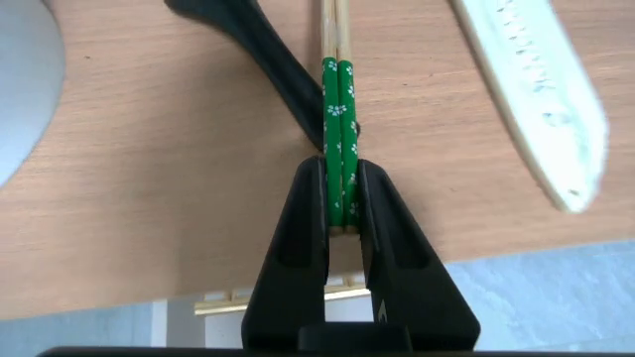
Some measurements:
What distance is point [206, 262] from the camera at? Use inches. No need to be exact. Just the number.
6
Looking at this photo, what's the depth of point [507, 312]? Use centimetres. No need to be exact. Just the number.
85
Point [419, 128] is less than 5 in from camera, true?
no
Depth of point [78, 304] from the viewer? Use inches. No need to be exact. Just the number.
6
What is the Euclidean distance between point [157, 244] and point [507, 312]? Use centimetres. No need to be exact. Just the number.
96
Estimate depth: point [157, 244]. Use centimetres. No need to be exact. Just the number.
17
